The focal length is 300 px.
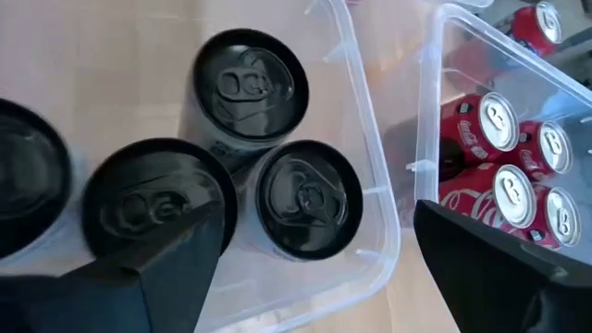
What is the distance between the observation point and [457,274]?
0.087m

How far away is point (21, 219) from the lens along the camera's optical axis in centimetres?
9.5

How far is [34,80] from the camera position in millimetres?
232

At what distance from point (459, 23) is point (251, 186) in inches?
8.55

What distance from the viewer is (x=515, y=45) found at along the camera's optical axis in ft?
0.831

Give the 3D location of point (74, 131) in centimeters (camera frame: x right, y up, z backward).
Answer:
(-17.5, 2.7, -23.7)

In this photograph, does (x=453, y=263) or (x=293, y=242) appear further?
(x=293, y=242)

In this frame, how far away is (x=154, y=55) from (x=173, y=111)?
0.056 m

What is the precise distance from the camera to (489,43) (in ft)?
0.810

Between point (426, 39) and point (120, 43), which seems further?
point (120, 43)

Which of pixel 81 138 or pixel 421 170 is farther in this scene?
pixel 81 138

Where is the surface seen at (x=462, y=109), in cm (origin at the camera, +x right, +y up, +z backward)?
(15.0, 5.1, -26.8)

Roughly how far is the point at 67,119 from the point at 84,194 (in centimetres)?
17.6

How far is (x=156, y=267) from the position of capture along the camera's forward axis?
0.062 meters

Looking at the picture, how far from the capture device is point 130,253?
0.066 meters

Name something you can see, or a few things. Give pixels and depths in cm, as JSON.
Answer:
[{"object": "black cans", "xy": [250, 88], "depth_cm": 13.7}]

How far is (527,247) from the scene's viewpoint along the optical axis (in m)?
0.073

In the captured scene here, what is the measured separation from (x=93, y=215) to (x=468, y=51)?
0.291 metres
